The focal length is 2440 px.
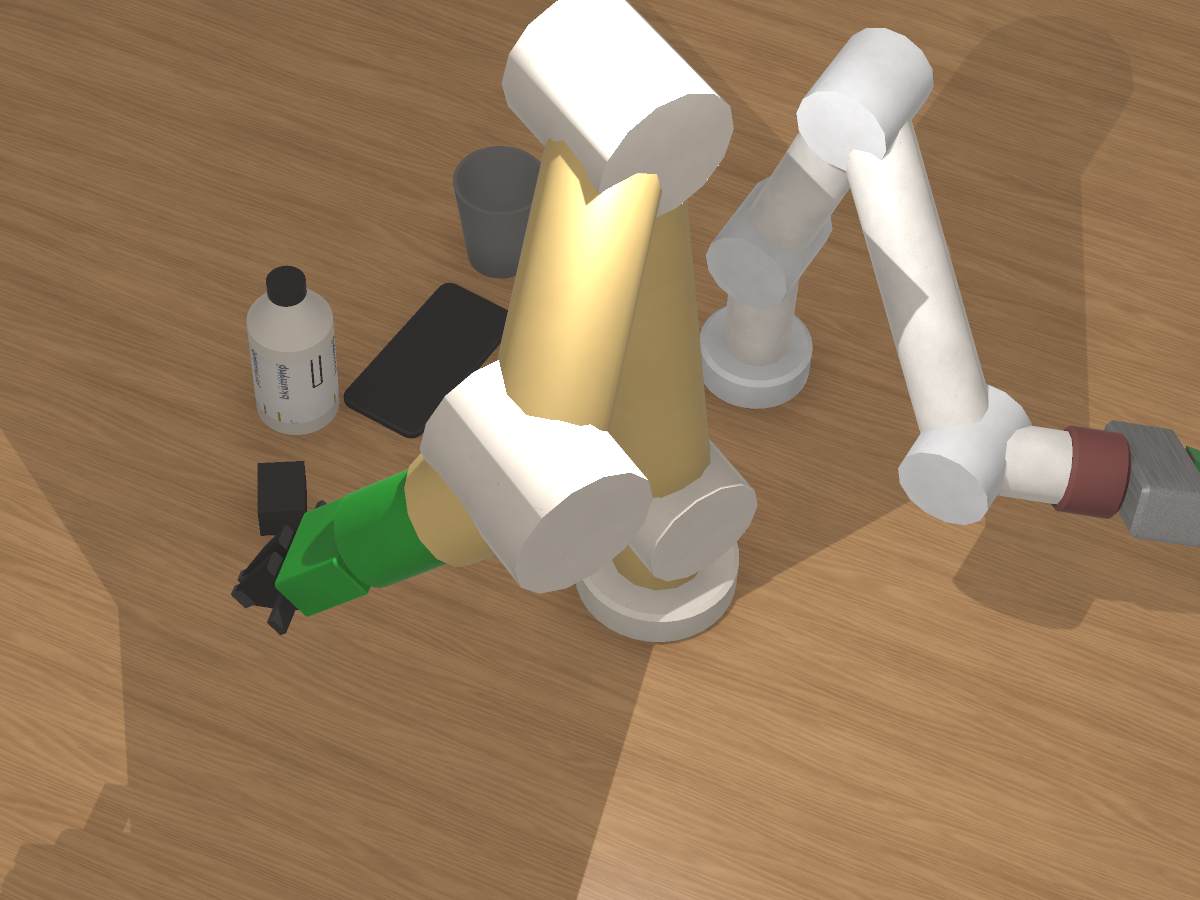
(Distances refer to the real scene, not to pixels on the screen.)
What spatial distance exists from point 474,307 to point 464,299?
0.039 feet

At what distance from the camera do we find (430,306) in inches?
79.29

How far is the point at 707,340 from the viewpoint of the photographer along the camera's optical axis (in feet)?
6.45

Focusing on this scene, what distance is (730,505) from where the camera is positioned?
68.58 inches

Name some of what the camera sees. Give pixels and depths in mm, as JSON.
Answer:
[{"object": "bottle", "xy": [293, 355], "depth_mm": 1860}, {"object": "block", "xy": [281, 496], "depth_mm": 1862}]

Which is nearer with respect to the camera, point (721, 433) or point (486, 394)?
point (486, 394)

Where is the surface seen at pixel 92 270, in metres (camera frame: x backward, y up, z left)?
(-2.036, 0.150, 0.423)

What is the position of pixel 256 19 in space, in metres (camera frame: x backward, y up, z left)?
(-2.228, 0.393, 0.314)

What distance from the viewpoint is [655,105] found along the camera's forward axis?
4.460ft

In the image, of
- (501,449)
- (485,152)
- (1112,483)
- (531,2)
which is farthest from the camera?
(531,2)

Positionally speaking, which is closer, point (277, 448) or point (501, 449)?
point (501, 449)

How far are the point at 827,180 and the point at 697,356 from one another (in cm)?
21.6

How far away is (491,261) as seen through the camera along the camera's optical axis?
2026 mm

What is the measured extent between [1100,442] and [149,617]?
2.332ft

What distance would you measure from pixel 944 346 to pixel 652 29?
39.8cm

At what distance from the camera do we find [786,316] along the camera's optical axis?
6.289ft

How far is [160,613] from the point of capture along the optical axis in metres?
1.83

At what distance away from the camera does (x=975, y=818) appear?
5.735 ft
